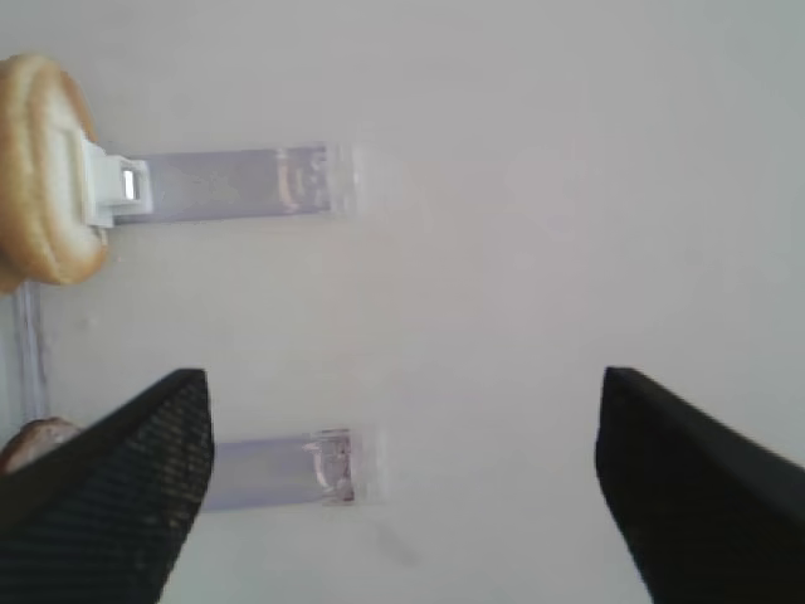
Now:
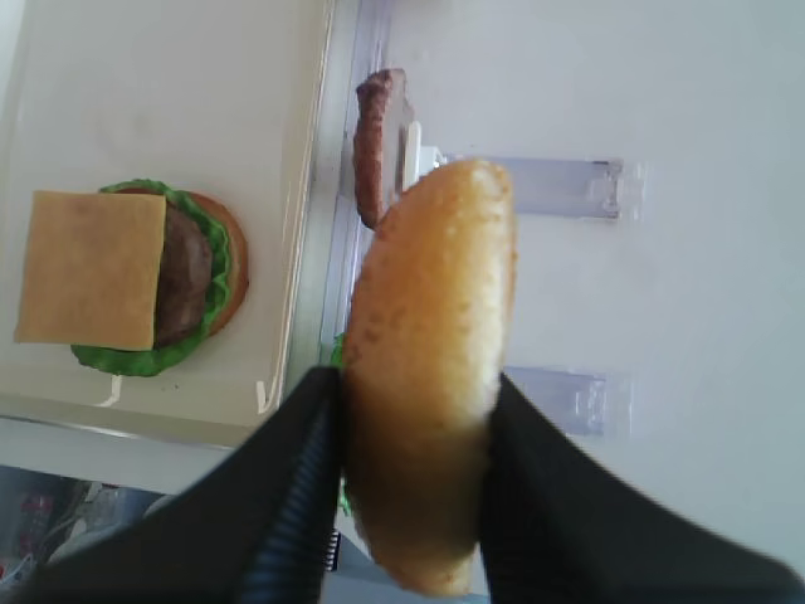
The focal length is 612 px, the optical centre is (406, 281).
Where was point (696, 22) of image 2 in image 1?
[404, 257]
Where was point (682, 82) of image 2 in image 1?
[399, 329]
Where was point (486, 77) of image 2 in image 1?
[175, 348]
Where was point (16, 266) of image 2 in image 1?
out of view
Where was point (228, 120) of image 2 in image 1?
out of view
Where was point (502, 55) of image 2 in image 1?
[190, 319]
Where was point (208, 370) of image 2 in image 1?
out of view
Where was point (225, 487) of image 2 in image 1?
on the gripper
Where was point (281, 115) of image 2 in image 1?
out of view
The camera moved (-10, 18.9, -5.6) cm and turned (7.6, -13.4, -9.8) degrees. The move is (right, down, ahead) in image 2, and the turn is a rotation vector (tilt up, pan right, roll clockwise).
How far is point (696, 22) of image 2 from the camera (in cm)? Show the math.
Match in image 1: (404, 257)
Lens distortion: small
With the camera's turn undone = (404, 257) rotated by (-7.6, 13.4, 9.8) degrees = (547, 351)
Disparity in y = 351 − 22 = 329 px
Pixels from centre = 351 − 281 = 70 px
Depth = (focal length × move down − pixels from centre × move ahead) / disparity = (612 × 18.9 − 70 × (-5.6)) / 329 = (11566.8 − (-392)) / 329 = 11958.8 / 329 = 36.3 cm
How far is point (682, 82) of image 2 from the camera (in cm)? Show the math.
Match in image 1: (399, 329)
Lens distortion: small
With the camera's turn undone = (399, 329) rotated by (-7.6, 13.4, 9.8) degrees = (529, 425)
Disparity in y = 425 − 82 = 343 px
Pixels from centre = 425 − 281 = 144 px
Depth = (focal length × move down − pixels from centre × move ahead) / disparity = (612 × 18.9 − 144 × (-5.6)) / 343 = (11566.8 − (-806.4)) / 343 = 12373.2 / 343 = 36.1 cm
